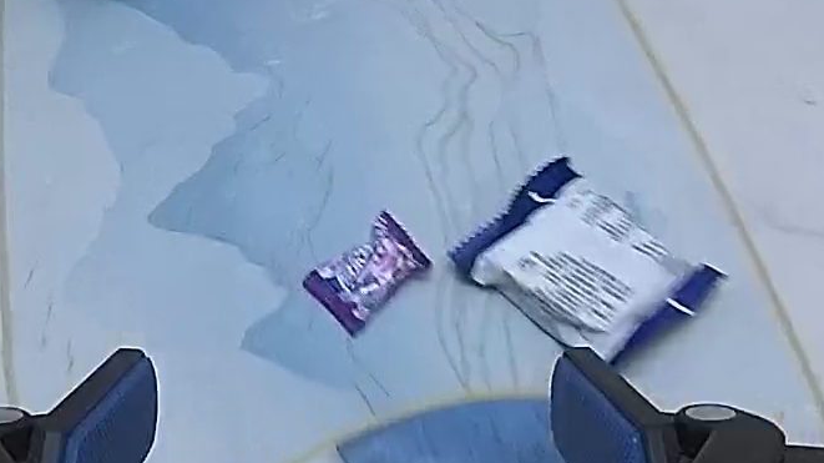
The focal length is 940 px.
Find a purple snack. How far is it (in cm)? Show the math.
Location: (362, 278)
Edge pixels: (326, 308), (408, 235)
Size in the image = sqrt((408 - 326)^2 + (308 - 235)^2) = 110 px
Real size ≈ 4.1 cm
Depth = focal length * real size / size in the image = 940 * 4.1 / 110 = 35.0 cm
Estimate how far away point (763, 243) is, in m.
0.351
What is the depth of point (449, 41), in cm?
41.7
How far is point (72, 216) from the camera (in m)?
0.370
